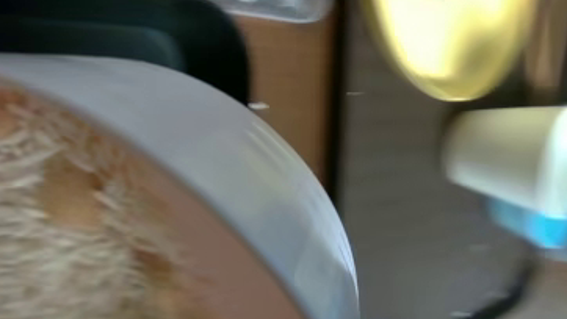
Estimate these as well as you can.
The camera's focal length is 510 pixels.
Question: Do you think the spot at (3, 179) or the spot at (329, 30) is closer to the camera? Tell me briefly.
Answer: The spot at (3, 179) sits closer.

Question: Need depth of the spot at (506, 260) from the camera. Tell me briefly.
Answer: Estimated at 0.476 m.

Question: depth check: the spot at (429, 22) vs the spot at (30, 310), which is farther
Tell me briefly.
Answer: The spot at (429, 22), it's more distant.

